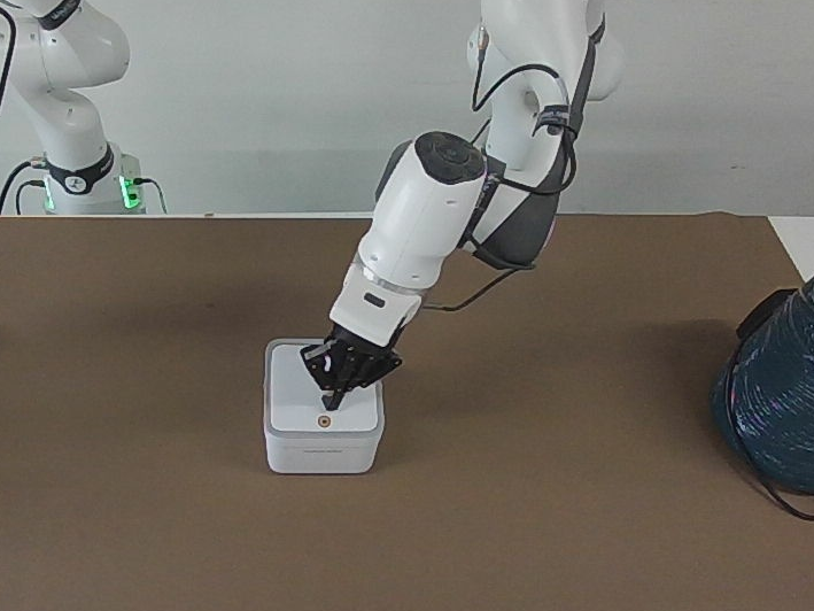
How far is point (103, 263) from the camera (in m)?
1.168
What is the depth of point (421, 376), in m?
1.051
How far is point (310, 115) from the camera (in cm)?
182.8
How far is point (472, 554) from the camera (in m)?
0.895
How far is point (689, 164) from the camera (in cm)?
201.8
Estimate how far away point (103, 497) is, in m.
0.927
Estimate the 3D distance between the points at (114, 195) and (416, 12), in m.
0.831
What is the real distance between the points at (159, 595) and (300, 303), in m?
0.493
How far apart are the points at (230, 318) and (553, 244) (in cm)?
56.9
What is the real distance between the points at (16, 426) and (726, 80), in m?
1.859
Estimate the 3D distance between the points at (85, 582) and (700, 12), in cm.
177.6
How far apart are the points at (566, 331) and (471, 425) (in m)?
0.240
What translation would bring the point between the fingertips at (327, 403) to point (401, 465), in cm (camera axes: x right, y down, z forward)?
10.3, 9.1, 8.5
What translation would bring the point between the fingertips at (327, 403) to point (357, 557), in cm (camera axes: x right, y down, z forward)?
3.8, 19.4, 0.8
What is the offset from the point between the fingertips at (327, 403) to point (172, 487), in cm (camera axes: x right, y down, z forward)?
-20.5, 11.6, 6.1
